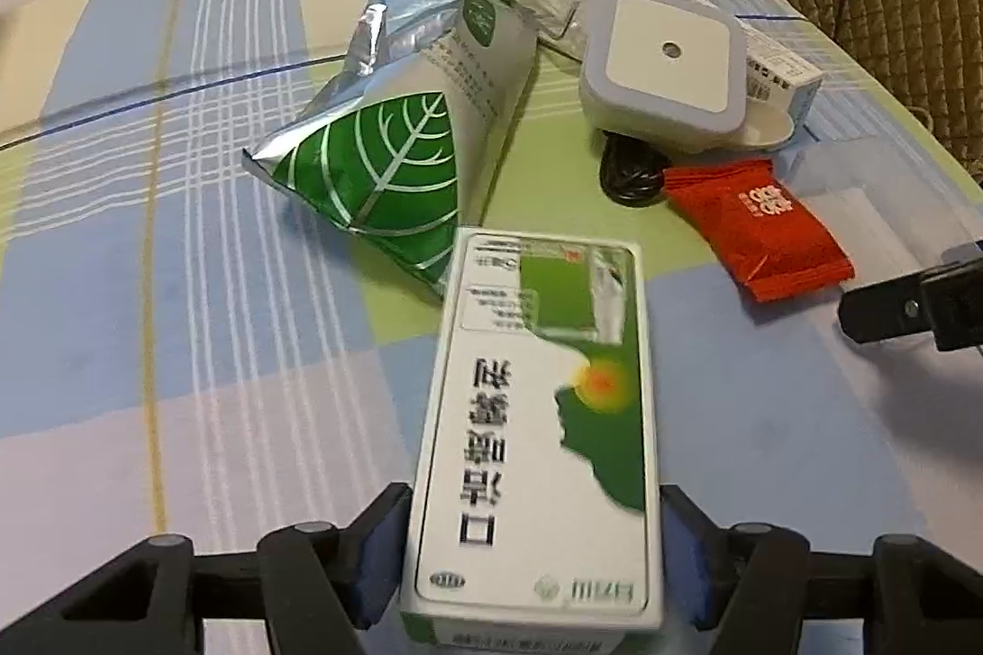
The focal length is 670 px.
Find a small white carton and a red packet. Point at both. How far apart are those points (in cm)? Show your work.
Small white carton: at (532, 548), depth: about 13.4 cm
Red packet: at (763, 234), depth: about 22.2 cm
Offset in the image plane: about 11.1 cm
Depth offset = 22.2 - 13.4 = 8.8 cm
Total distance = sqrt(offset in the image plane^2 + depth offset^2) = sqrt(11.1^2 + 8.8^2) = 14.2 cm
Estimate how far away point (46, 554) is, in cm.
14.9
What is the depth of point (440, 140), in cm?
22.1
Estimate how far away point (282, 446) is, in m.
0.182
